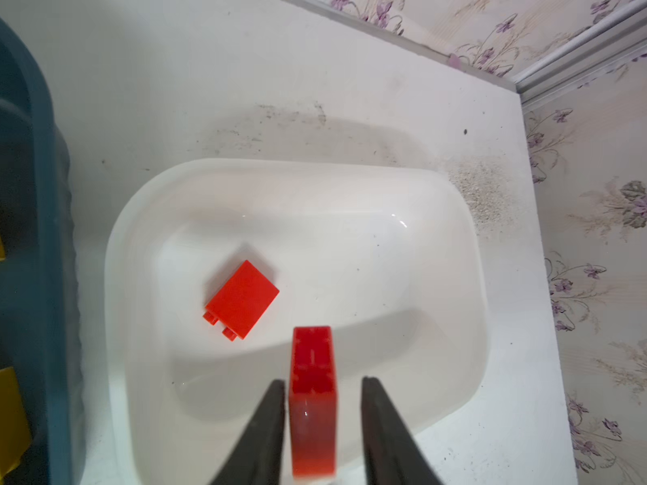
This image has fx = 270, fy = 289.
Question: do i go right to grab the white tray at [123, 235]? Return a boolean.
Answer: false

Question: How far should the fingers shift up or down, in the wrist frame, to be in line with the white tray at [123, 235], in millimeters? A rough figure will do.
Answer: 38 up

Question: would 87 mm of forward travel leave the gripper short of the white tray at [123, 235]
Return a boolean.
Answer: false

